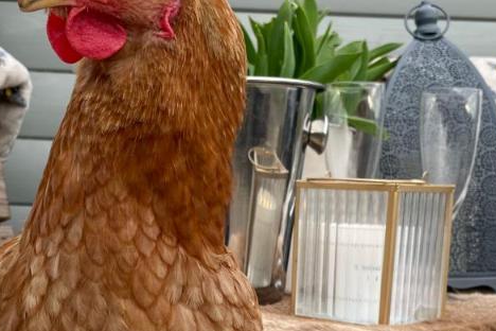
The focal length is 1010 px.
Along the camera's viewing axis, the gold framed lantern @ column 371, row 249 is 99.6 centimetres out.
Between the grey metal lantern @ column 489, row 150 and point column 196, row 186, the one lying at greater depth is the grey metal lantern @ column 489, row 150.
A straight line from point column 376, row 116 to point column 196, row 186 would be 63.0 centimetres long.
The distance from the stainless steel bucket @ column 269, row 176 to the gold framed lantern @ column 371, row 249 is 16.2 centimetres.
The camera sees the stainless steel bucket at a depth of 110.0 centimetres.
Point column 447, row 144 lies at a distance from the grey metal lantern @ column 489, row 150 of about 10.6 centimetres.
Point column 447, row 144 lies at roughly 111.6 centimetres from the camera.
